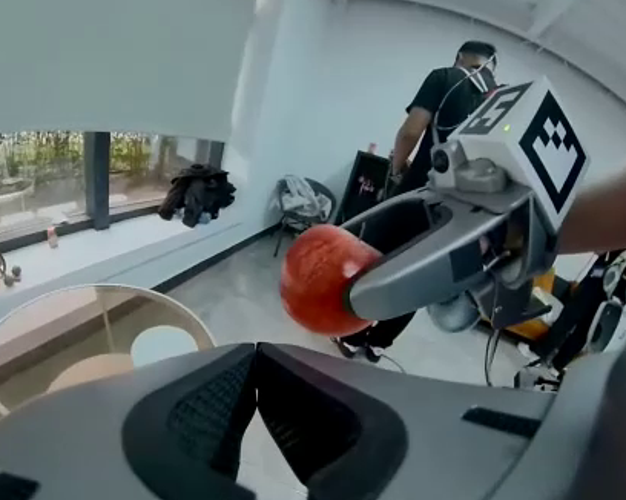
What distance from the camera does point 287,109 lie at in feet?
6.217

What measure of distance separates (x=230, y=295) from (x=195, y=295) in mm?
244

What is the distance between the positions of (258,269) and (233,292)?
0.420 metres

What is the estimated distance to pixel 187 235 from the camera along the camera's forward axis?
1261mm

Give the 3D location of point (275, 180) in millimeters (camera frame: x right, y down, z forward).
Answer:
(-363, -705, 2245)

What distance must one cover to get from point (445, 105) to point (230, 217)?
1505 millimetres

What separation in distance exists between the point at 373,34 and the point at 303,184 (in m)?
1.872

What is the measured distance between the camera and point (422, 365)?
1511mm

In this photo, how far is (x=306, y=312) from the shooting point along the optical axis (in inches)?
5.85

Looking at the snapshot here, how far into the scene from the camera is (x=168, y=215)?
4.184 feet

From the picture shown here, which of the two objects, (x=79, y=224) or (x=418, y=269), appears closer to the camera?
(x=418, y=269)

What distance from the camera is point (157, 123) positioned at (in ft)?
3.082

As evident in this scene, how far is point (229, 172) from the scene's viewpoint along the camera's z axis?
1614 mm

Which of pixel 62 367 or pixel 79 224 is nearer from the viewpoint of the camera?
pixel 62 367

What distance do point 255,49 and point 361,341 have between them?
212.5 centimetres

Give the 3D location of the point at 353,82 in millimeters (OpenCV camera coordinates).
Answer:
(517, -1797, 2207)

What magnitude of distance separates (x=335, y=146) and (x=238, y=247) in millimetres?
1555

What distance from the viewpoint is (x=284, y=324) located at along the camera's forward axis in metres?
1.459

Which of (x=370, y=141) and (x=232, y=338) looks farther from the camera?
(x=370, y=141)

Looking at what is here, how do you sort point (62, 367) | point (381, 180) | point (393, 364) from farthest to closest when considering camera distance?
point (381, 180), point (393, 364), point (62, 367)

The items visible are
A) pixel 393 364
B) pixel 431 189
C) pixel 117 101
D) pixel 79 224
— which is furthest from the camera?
pixel 393 364

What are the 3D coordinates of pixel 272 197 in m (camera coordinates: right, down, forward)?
(-0.411, -0.552, 2.340)

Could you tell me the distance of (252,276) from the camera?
5.931 feet
